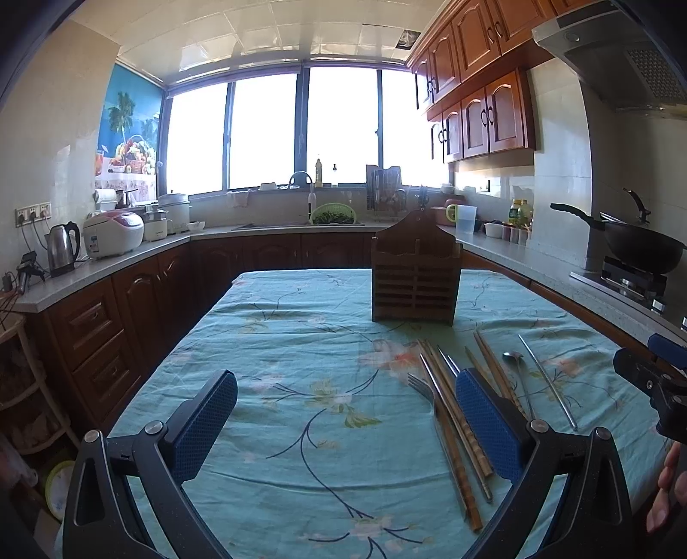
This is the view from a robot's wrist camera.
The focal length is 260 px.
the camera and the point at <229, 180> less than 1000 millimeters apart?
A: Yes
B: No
B

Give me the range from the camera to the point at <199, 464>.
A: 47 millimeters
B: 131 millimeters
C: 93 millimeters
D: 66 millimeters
D

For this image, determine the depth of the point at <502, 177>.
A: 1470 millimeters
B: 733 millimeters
A

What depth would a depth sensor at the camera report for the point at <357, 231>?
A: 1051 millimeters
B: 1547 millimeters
B

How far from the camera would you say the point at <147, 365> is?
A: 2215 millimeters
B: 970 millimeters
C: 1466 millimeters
B

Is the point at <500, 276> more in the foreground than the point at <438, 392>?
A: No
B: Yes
A

